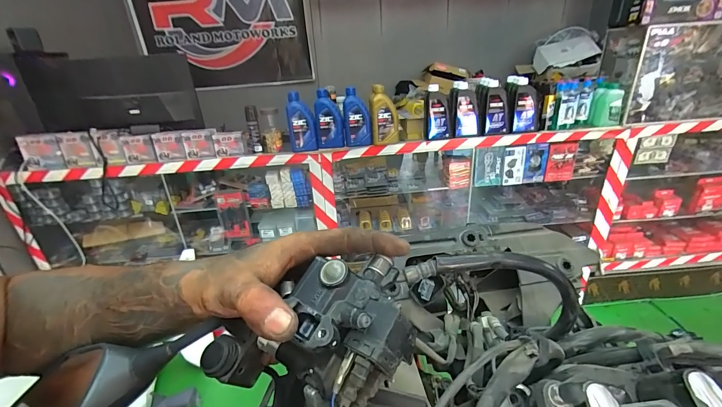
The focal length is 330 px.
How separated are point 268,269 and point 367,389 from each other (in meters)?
0.101

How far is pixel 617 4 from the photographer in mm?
1374

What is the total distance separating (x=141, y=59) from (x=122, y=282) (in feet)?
5.351

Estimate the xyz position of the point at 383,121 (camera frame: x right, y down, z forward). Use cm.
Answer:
(9.4, -34.2, 137.2)

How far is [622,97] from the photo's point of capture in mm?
1391

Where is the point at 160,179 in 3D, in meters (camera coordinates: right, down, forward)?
(-0.887, -0.106, 1.446)

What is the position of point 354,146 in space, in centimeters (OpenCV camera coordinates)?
(-2.7, -24.3, 139.9)

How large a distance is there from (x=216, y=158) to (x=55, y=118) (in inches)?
30.44

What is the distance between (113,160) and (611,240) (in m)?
2.411

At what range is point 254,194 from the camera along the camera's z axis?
149.9 centimetres

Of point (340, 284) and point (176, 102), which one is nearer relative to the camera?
point (340, 284)

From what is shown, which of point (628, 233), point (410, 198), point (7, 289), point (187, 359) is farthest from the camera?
point (410, 198)

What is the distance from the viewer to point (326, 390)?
195 mm

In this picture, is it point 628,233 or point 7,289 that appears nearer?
point 7,289

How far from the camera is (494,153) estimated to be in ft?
4.783

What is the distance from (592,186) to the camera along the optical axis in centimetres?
172.4

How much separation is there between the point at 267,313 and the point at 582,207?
1925mm

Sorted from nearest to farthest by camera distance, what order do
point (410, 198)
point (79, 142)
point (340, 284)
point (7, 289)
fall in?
point (340, 284) < point (7, 289) < point (79, 142) < point (410, 198)

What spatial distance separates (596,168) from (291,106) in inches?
56.47

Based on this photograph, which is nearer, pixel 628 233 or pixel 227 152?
pixel 227 152

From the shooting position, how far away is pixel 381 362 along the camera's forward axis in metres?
0.179

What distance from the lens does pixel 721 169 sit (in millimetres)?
1554

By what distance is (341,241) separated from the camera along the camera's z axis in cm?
24.3
